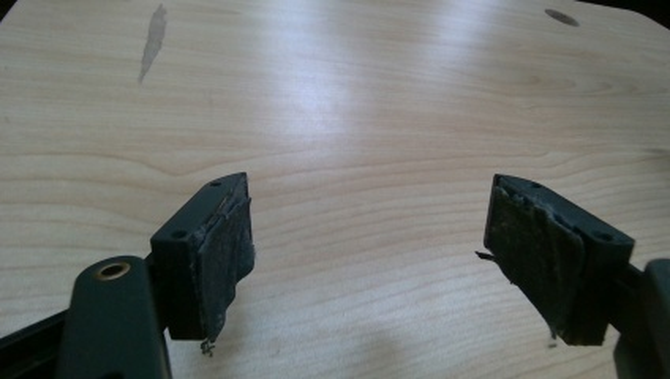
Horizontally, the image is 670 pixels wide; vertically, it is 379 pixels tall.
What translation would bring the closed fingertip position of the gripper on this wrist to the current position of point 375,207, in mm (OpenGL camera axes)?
(9, -6, -50)

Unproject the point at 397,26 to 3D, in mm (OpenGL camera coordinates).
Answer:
(55, 146, -304)

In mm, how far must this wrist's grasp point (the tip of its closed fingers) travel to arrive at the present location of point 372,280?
42

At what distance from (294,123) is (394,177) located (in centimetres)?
6.1

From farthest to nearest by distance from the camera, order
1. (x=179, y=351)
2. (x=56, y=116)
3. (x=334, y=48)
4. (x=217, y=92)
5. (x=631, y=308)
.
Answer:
(x=334, y=48) > (x=217, y=92) > (x=56, y=116) > (x=179, y=351) > (x=631, y=308)

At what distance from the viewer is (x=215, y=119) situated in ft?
0.573

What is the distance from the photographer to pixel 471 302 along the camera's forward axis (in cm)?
14.0

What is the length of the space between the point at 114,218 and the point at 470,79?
0.840 feet

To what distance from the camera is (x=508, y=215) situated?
8.9cm

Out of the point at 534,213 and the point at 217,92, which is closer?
the point at 534,213

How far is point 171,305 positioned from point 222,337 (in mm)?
50

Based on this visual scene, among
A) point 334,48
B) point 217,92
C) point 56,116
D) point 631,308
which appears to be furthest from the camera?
point 334,48

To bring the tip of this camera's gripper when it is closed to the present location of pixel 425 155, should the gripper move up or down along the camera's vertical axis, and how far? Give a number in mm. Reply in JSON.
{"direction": "up", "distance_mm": 21}

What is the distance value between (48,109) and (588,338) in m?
0.212

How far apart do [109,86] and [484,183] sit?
0.204m

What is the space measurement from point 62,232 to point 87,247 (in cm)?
1.1

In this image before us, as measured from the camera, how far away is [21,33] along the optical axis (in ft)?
0.598

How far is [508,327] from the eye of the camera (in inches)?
5.37

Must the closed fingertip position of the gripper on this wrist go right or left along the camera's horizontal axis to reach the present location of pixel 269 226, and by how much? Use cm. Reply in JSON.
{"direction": "left", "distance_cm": 3.7}

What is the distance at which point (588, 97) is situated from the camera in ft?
0.984

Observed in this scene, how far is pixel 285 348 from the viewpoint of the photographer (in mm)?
113

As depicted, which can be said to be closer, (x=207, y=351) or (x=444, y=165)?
(x=207, y=351)

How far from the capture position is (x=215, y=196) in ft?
0.268

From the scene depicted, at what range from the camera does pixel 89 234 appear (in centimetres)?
12.2

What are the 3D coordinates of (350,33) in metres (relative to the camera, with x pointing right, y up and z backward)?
(0.012, 0.125, -0.274)

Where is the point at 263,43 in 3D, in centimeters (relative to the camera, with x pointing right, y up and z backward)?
(-4.9, 10.0, -23.3)

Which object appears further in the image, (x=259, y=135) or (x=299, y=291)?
(x=259, y=135)
